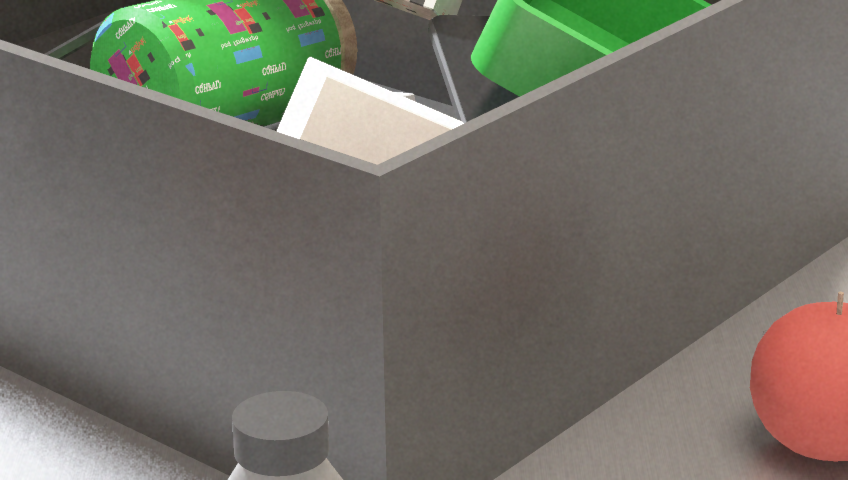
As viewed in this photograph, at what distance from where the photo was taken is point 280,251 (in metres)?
0.802

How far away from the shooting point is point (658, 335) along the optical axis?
3.123 ft

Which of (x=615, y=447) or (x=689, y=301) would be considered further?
(x=689, y=301)

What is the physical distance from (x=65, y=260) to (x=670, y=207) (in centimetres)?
28.0

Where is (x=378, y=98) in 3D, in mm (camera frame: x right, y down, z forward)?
(-20, -63, 879)

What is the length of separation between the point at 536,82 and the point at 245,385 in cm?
24.4

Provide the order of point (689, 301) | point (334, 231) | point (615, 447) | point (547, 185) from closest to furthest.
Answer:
point (334, 231) → point (547, 185) → point (615, 447) → point (689, 301)

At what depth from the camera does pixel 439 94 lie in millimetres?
1261

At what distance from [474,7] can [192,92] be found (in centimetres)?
21.0

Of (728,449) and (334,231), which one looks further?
(728,449)

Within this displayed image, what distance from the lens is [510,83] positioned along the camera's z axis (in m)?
1.002

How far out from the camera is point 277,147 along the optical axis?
78.1 cm

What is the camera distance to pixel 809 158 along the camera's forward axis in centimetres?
102.5

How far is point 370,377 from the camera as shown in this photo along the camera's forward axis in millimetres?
793

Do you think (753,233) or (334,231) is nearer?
(334,231)

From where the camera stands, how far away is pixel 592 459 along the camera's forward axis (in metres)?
0.886

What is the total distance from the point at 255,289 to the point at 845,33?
369mm

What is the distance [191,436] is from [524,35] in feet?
0.866

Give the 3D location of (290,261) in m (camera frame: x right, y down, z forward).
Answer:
(-0.054, 0.009, 0.800)

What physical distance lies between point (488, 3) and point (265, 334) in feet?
1.432

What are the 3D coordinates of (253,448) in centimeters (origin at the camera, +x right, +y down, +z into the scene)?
(-5.2, 6.4, 61.2)

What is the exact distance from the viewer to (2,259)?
0.935 m

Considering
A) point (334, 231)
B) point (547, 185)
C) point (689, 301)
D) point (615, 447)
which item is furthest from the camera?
point (689, 301)
